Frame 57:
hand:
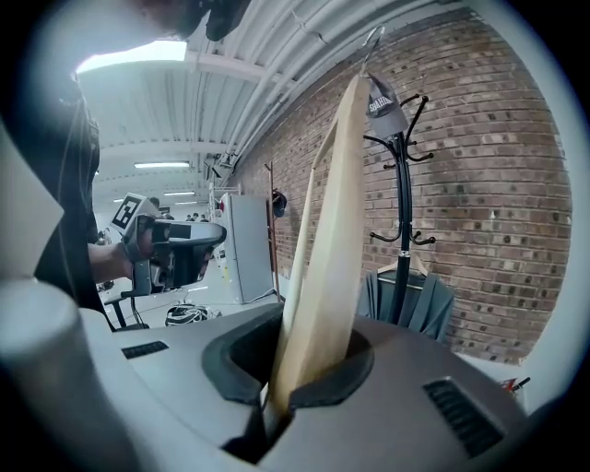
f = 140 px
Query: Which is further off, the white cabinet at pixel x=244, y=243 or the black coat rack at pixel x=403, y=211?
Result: The white cabinet, by depth.
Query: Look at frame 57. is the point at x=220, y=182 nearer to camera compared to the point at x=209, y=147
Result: No.
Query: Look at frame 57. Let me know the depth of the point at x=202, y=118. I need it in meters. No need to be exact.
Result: That's 1.7 m.
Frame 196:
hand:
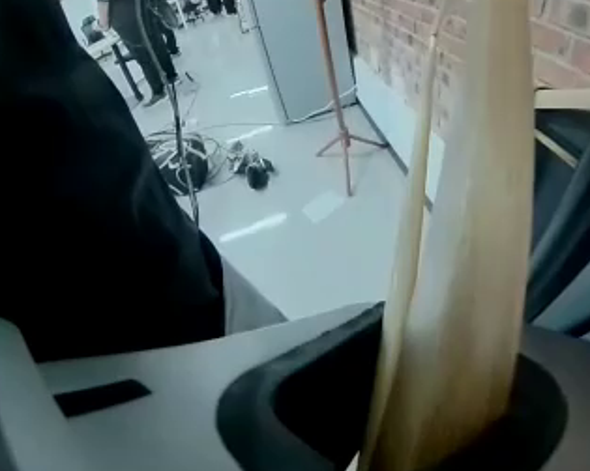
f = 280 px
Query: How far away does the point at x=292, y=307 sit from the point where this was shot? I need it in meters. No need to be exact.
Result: Looks like 1.2 m.
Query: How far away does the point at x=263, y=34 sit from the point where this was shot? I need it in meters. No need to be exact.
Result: Estimated at 1.4 m.
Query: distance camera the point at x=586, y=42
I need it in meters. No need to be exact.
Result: About 0.2 m.
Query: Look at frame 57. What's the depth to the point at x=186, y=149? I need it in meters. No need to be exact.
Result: The point at x=186, y=149 sits about 2.2 m away.
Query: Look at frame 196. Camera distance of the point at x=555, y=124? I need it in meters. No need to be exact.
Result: It's about 0.2 m away.
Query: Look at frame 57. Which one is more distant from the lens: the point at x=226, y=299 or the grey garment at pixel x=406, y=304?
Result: The point at x=226, y=299 is deeper.
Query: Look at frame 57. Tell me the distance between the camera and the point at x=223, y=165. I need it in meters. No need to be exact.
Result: It's about 2.9 m away.
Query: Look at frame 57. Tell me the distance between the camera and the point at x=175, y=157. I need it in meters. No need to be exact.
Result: Its depth is about 2.5 m.
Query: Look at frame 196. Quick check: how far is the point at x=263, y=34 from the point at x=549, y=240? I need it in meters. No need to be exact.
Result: Straight line: 1.7 m.
